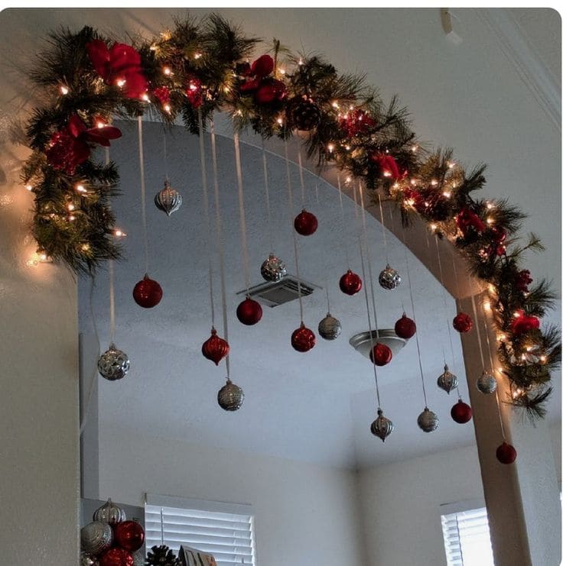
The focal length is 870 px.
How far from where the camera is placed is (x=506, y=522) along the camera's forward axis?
2.38m

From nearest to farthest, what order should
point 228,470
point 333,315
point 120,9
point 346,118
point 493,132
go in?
point 120,9
point 346,118
point 493,132
point 333,315
point 228,470

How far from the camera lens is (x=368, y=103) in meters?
1.92

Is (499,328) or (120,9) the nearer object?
(120,9)

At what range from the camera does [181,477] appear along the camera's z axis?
5.02m

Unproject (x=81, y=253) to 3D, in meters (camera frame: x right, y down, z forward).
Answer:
(-0.29, -0.04, 1.26)

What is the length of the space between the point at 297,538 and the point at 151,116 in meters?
4.63

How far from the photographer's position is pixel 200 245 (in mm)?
3592

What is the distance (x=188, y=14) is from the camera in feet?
5.20

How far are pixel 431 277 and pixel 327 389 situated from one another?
1785 mm

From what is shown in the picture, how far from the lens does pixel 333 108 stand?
1.78 meters

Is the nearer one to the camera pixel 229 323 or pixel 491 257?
pixel 491 257

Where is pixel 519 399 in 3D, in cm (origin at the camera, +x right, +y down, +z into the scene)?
(67, 33, 245)

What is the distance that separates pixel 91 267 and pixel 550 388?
160 cm

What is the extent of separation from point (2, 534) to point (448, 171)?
5.05 ft

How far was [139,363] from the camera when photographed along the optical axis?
4668 millimetres

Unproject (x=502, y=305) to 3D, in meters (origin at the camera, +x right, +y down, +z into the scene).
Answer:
(0.63, 0.07, 2.47)

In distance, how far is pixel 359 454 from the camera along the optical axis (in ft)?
20.7

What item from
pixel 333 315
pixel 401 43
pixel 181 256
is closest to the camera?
pixel 401 43

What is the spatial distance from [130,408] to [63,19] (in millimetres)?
3563

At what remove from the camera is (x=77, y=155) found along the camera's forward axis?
4.10ft

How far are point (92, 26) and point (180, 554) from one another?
0.95 m

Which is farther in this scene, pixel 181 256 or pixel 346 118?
pixel 181 256
